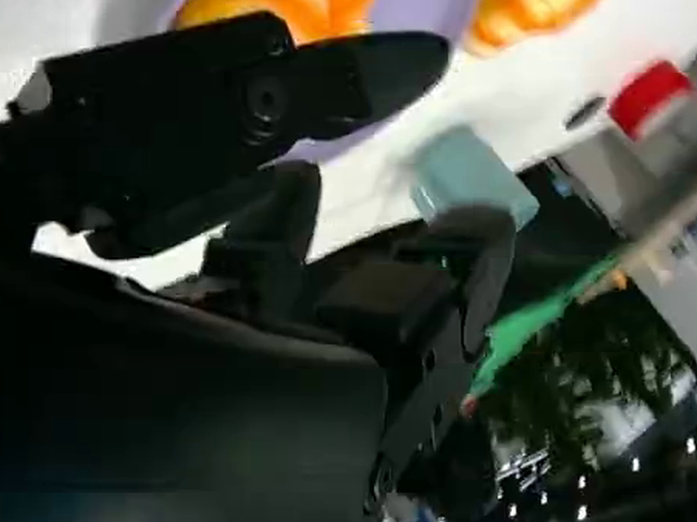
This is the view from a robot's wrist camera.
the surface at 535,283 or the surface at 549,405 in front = the surface at 535,283
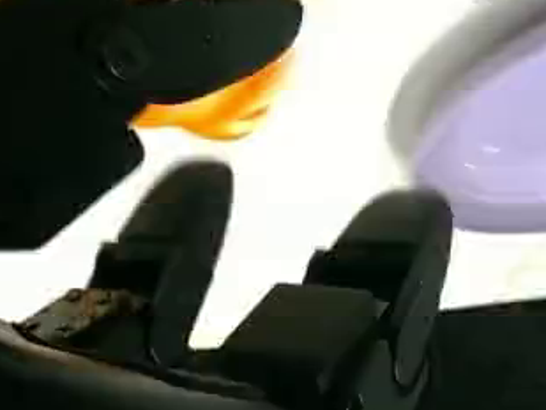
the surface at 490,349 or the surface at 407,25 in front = the surface at 407,25
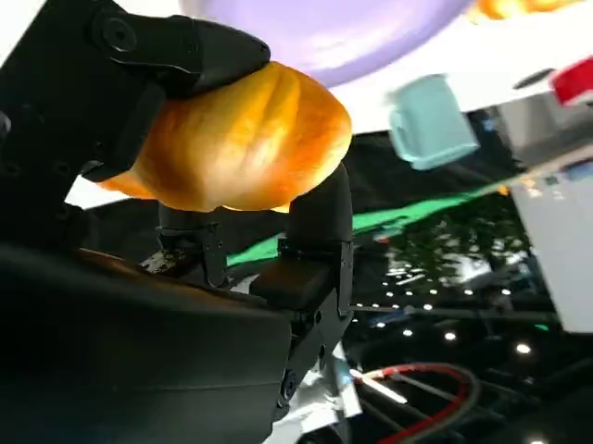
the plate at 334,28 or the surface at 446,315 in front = the plate at 334,28
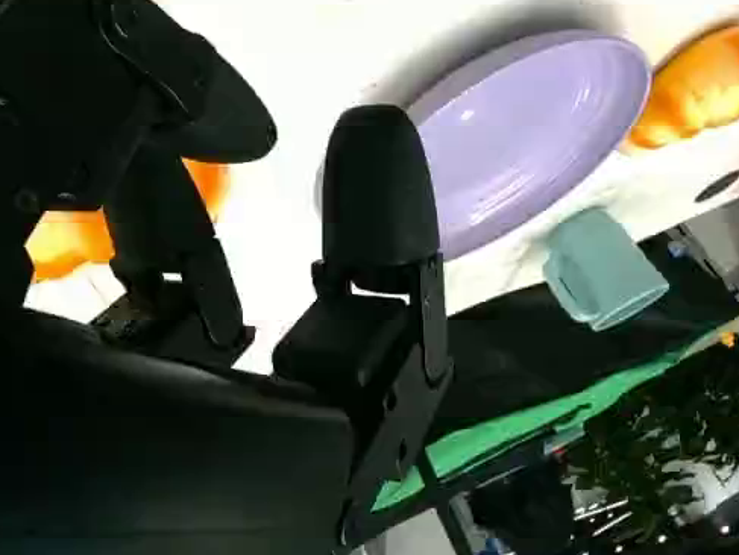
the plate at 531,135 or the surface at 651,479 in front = the plate at 531,135
